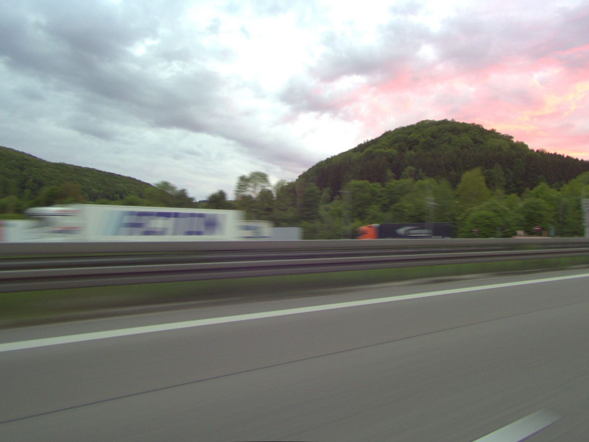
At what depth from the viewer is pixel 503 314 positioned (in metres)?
6.40

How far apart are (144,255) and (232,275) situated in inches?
118

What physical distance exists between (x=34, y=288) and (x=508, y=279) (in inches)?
456

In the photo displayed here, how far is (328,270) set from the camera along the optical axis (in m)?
8.45

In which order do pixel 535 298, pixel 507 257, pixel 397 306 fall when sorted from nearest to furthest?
1. pixel 397 306
2. pixel 535 298
3. pixel 507 257

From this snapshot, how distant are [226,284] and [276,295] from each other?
1.28 metres

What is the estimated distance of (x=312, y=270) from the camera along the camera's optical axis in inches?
321

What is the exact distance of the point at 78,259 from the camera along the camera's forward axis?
26.5 feet

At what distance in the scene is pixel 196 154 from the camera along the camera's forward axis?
32000mm

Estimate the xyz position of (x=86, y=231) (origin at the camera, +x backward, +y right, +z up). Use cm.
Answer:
(-2664, -1576, -78)

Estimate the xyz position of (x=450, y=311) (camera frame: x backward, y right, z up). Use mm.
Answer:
(-6500, 2721, -1531)

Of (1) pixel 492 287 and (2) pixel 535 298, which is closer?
(2) pixel 535 298

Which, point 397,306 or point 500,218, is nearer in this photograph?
point 397,306

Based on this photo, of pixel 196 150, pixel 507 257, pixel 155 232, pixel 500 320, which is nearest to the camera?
pixel 500 320

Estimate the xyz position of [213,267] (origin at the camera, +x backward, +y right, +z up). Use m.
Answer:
(-6.95, -1.57, -0.88)

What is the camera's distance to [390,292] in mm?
8190

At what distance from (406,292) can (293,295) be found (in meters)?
2.62

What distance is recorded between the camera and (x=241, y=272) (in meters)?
7.24

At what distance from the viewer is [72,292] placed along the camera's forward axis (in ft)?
24.4

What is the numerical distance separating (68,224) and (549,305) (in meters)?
28.7

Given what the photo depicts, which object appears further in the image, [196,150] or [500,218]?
[500,218]

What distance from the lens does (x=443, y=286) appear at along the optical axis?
9246 mm

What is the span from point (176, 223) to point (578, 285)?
27.5m
